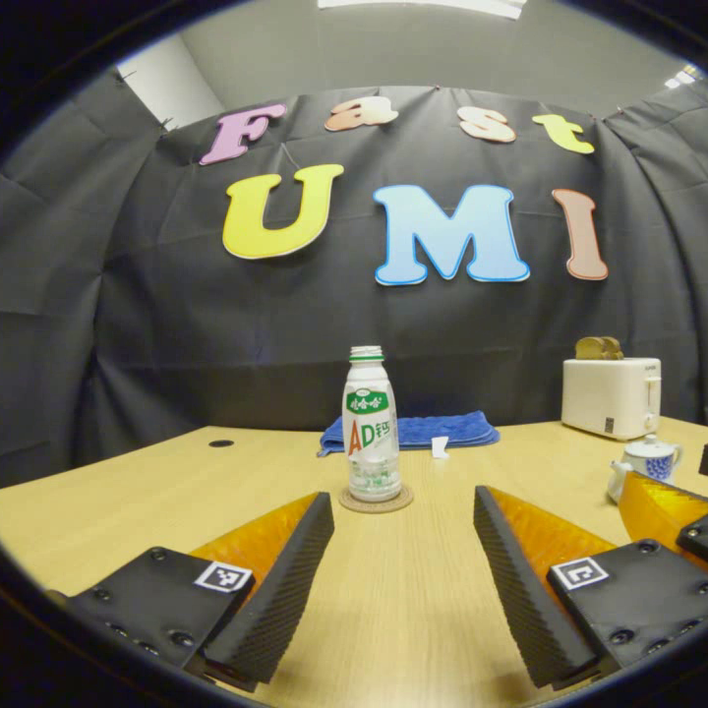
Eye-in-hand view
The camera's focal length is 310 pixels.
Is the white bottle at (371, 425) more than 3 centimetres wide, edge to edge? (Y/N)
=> Y.
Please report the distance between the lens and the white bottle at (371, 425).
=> 34.5 centimetres.
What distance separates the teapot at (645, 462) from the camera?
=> 23.3 centimetres.
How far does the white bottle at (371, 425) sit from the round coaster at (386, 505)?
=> 12.5 centimetres.
